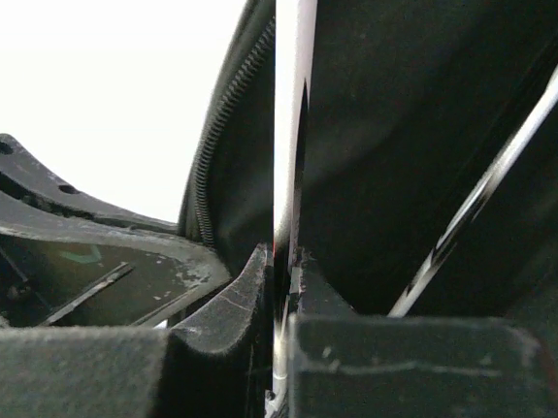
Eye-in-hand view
pixel 37,19 depth (from camera): 28.8 inches
range to pixel 173,13: 27.6 inches
true distance pixel 538,221 to pixel 37,19: 32.5 inches
distance from camera to pixel 523,117: 6.4 inches
Distance (pixel 5,255, pixel 36,358): 6.3 inches
